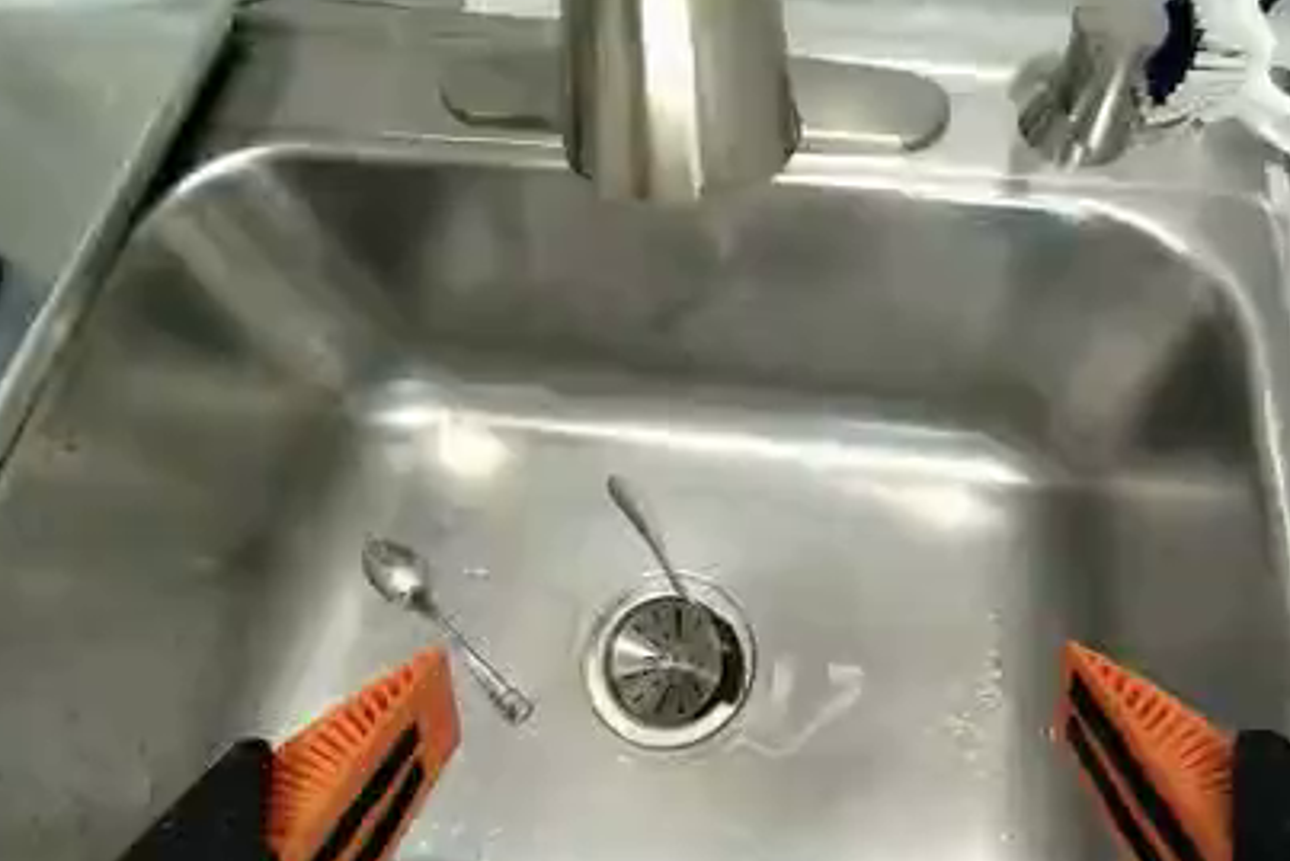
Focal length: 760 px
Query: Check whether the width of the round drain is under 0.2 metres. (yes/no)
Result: yes
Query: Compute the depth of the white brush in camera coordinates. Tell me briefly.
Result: Its depth is about 0.353 metres.
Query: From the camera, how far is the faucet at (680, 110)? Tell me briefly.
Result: 0.151 metres.
